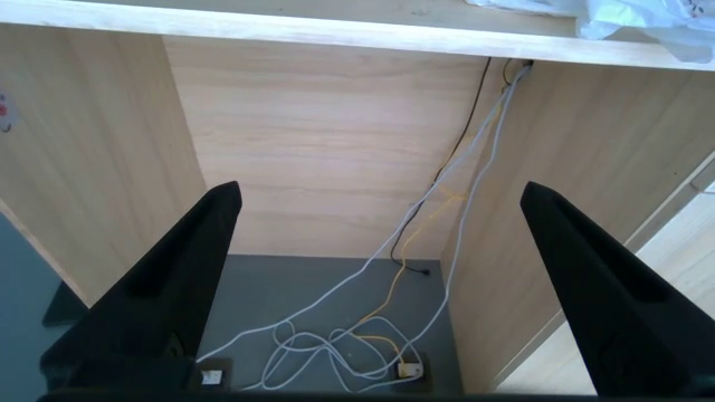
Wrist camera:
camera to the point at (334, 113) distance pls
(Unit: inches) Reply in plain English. From where the picture was taken, the point at (334, 113) is about 35.6 in away.
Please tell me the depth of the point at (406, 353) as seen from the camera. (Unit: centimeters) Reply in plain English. The camera is separated from the point at (406, 353) by 112.7 cm.
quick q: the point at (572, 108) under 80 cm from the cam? Yep
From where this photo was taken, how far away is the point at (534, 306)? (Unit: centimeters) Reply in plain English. The point at (534, 306) sits 74.7 cm from the camera.
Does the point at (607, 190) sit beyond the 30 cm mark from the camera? Yep
